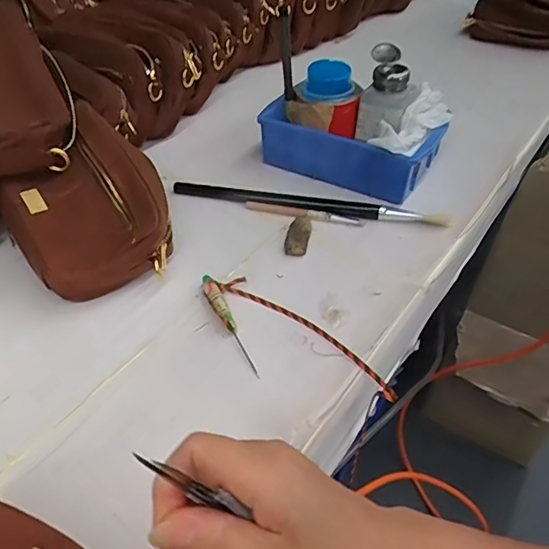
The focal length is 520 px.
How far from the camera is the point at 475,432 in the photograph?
3.648 feet

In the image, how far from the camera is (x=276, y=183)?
2.199ft

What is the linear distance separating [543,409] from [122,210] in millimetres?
873

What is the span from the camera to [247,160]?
686mm

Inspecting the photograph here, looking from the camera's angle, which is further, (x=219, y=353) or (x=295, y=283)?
(x=295, y=283)

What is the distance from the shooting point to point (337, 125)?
61.0 centimetres

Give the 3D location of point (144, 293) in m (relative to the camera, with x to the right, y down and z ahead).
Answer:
(-0.116, 0.017, 0.462)

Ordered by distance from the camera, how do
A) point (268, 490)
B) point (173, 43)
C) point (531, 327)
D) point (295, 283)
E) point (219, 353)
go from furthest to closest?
point (531, 327), point (173, 43), point (295, 283), point (219, 353), point (268, 490)

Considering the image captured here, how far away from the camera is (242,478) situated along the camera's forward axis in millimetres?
225

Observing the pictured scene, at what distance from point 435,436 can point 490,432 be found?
0.119 metres

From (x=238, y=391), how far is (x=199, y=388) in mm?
30

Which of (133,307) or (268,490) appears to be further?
(133,307)

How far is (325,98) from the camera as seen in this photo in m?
0.617

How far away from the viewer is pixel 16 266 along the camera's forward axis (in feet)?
1.646

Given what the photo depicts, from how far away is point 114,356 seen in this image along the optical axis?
16.62 inches

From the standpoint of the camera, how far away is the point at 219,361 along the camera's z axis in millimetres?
417

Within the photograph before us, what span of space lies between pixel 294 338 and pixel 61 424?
0.191 meters

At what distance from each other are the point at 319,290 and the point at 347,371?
0.088 m

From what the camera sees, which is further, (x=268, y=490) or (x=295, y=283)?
(x=295, y=283)

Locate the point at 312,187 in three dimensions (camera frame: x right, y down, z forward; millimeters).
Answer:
(47, -107, 633)

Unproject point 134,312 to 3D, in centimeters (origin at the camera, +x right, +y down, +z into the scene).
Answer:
(-12.2, 3.3, 45.2)

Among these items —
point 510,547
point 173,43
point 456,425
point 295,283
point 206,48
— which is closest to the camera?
point 510,547

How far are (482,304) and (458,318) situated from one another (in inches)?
2.23
